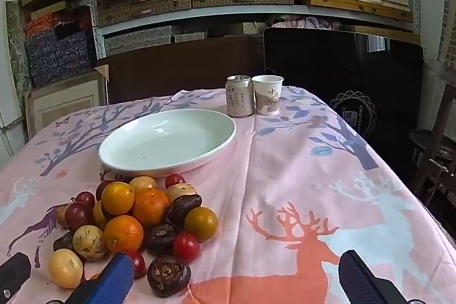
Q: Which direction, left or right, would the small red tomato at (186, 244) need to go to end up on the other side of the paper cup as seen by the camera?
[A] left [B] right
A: B
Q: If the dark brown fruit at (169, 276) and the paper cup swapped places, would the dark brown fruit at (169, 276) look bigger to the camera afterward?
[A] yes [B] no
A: B
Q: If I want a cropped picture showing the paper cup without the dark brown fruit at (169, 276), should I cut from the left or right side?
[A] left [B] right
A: A
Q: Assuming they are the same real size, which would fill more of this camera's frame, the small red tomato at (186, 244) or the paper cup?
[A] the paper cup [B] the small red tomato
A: B
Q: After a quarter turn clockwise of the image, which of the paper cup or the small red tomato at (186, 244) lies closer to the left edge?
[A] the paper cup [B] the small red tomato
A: B
